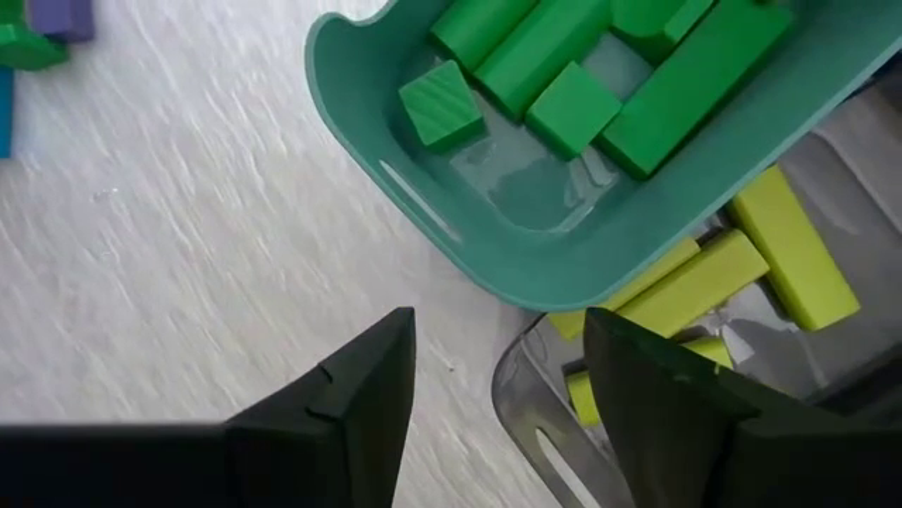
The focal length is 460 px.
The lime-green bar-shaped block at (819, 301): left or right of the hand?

Hmm, right.

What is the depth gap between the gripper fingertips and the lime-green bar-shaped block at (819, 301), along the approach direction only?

93mm more.

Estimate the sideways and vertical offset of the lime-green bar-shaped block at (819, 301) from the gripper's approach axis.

Shift 159mm to the right and 39mm down.

